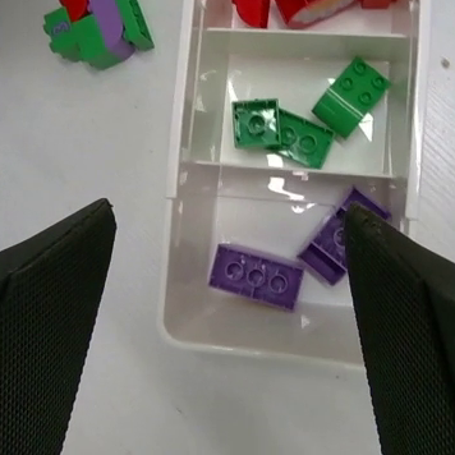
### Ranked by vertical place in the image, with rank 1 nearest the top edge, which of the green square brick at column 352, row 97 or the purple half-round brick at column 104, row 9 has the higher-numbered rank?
The green square brick.

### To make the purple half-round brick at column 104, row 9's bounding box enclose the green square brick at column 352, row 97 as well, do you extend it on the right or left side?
Right.

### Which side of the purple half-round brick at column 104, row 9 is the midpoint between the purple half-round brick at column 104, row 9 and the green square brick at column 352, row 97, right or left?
Right.

